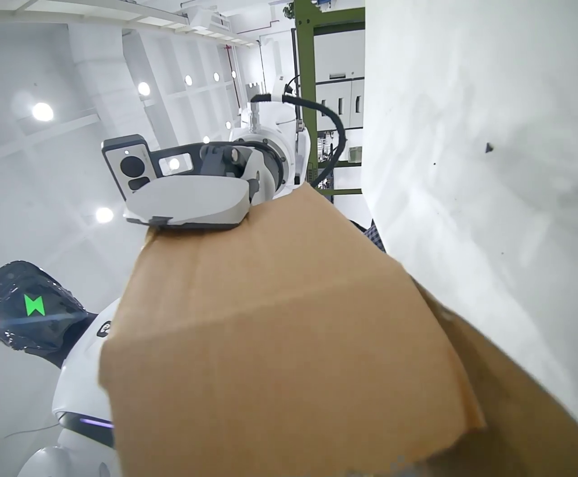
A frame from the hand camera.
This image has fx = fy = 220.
The estimated depth of the surface at (466,59) from the camera is 15.2 cm.
Of the surface at (178,244) and the surface at (387,155), the one sitting further away is the surface at (387,155).
The depth of the surface at (431,262) is 24.2 cm.
Measured from the camera, the closer of the surface at (505,302) and the surface at (173,78) is the surface at (505,302).
The surface at (112,73) has a depth from the camera of 360.9 cm.
Measured in 3D, the distance from the surface at (466,59) to the surface at (505,302) is 18.4 cm.
